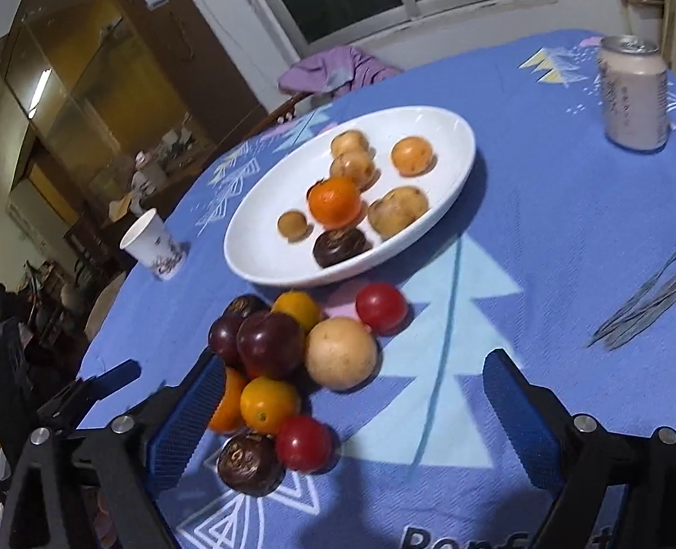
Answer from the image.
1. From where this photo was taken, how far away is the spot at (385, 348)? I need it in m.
Maybe 0.205 m.
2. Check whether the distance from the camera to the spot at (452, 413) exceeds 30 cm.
no
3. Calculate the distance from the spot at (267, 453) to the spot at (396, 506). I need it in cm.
Roughly 8.0 cm in a straight line.
